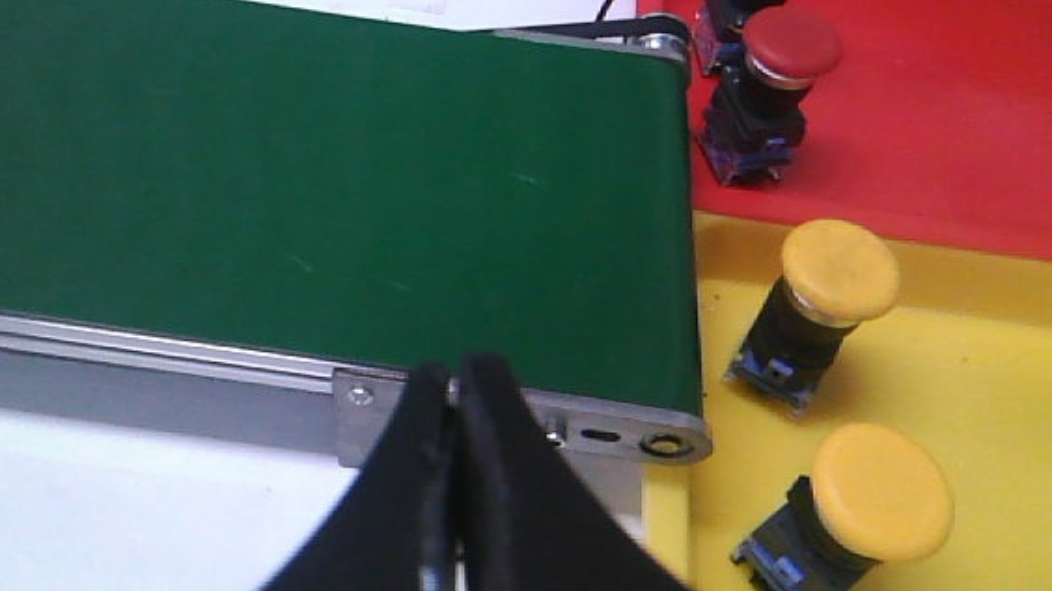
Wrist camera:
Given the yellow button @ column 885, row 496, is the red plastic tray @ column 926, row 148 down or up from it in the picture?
up
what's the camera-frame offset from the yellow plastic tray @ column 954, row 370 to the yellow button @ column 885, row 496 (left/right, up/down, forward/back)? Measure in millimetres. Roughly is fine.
left by 79, down by 11, back by 112
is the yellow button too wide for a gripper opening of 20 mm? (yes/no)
yes
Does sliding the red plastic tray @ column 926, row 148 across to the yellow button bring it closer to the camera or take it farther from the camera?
closer
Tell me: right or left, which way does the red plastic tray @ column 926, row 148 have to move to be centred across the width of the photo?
left
